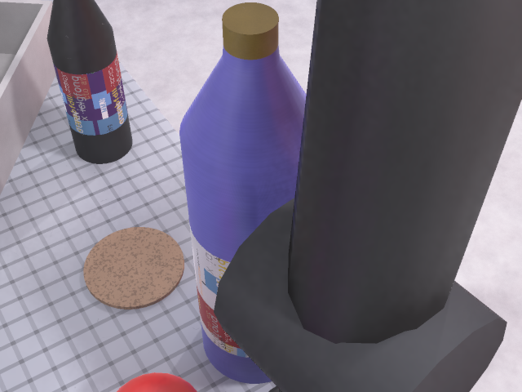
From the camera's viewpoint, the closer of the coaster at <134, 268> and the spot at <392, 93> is the spot at <392, 93>.
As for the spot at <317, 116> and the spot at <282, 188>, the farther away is the spot at <282, 188>.
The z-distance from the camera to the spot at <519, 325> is 1444 millimeters.
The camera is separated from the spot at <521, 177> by 1720 millimeters.
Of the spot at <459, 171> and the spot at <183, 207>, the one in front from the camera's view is the spot at <459, 171>.
